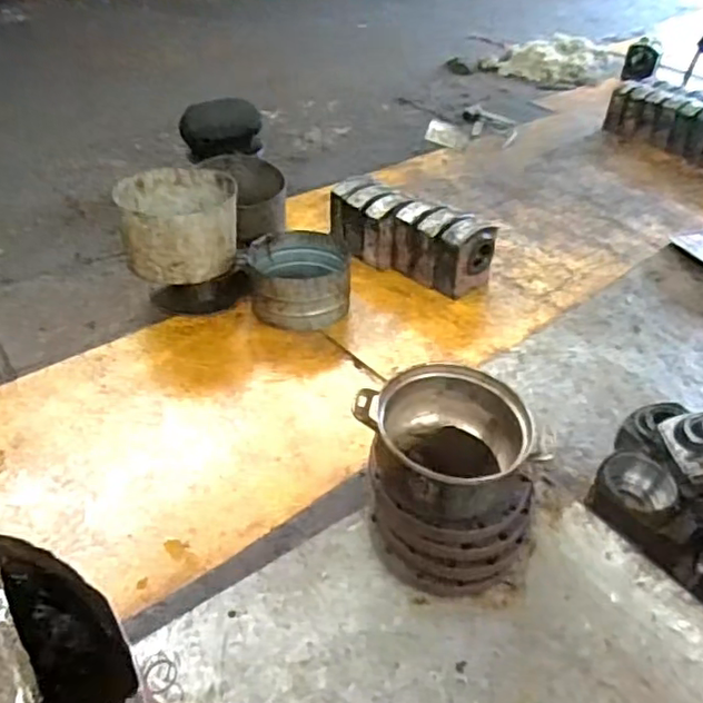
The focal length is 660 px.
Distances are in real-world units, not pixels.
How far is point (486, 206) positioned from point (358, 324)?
93.0 cm

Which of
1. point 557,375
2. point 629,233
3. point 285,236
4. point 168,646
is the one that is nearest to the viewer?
point 168,646

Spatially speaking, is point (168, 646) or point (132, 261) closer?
point (168, 646)

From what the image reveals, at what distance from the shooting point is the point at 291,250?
183.2 cm

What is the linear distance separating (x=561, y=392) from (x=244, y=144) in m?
1.474

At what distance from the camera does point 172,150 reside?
265.6 centimetres

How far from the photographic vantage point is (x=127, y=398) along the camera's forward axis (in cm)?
150.3

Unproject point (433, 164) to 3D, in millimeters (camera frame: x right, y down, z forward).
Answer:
(347, -797, 2812)

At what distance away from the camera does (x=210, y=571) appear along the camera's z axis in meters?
1.100

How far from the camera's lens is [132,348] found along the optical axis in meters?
1.646

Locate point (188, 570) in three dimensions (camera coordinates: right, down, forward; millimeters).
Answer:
(-285, 382, 1156)

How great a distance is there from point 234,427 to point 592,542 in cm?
75.2

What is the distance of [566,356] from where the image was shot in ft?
5.511

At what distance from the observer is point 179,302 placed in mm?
1804

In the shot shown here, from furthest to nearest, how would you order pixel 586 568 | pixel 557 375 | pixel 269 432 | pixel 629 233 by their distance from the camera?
pixel 629 233 > pixel 557 375 > pixel 269 432 > pixel 586 568

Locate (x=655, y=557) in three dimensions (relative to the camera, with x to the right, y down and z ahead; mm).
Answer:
(541, 367, 1176)

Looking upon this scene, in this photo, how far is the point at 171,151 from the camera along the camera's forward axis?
2.651m

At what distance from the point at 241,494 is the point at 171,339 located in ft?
1.838

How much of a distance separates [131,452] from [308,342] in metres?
0.521

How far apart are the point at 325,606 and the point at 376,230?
1.163m

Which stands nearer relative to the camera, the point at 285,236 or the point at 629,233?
the point at 285,236

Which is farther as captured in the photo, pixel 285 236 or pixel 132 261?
pixel 285 236

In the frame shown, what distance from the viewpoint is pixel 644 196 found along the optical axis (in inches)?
97.70
